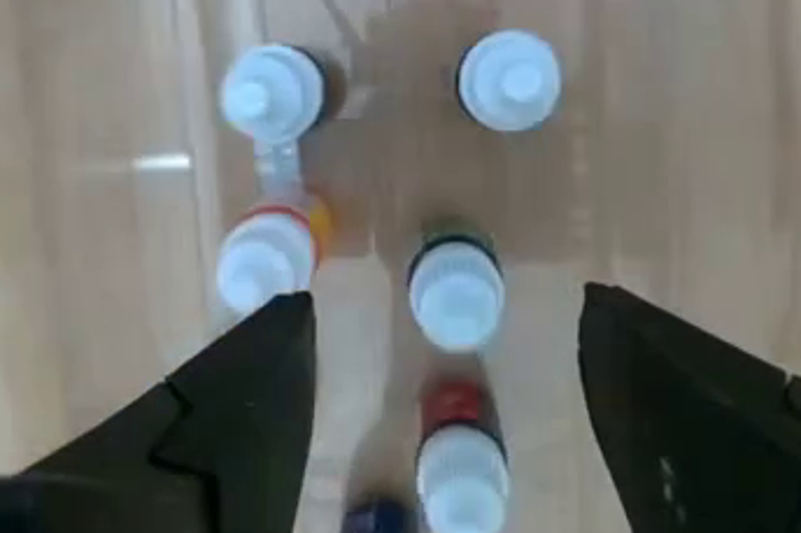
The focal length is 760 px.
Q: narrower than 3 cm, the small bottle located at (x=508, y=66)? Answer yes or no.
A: Yes
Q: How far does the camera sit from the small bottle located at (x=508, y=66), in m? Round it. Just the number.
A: 0.12
